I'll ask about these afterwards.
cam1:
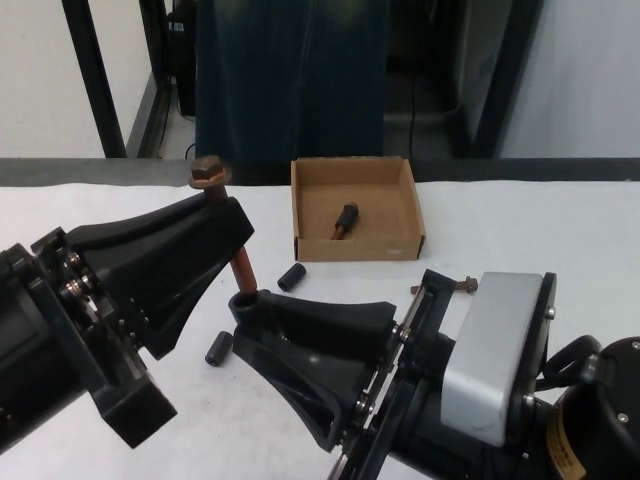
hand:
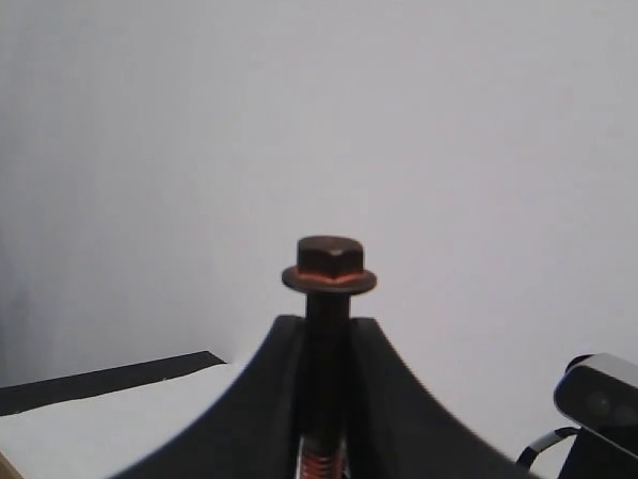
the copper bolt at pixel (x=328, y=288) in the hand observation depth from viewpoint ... 0.103 m
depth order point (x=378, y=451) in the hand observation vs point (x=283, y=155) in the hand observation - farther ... point (x=283, y=155) in the hand observation
